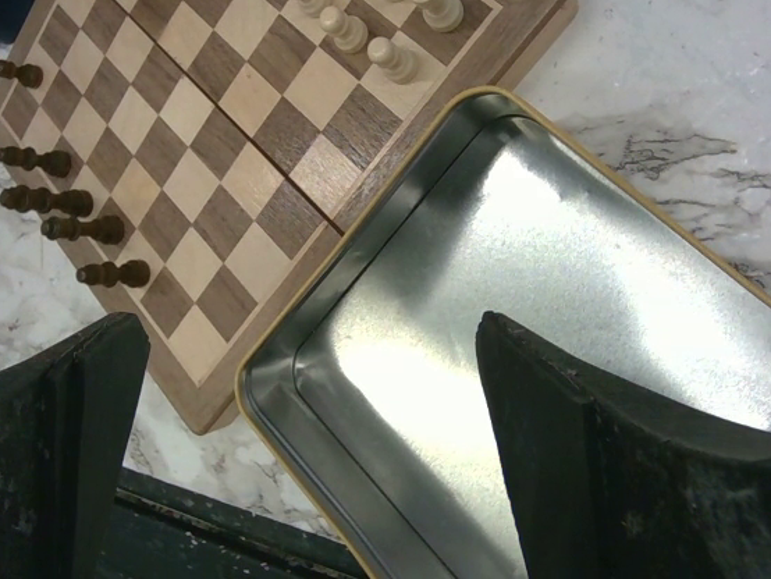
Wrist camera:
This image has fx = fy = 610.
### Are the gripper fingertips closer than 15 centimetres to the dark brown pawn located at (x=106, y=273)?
no

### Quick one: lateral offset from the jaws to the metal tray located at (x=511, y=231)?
8.7 centimetres to the right, roughly.

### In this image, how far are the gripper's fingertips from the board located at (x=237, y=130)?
19.2 centimetres, roughly.

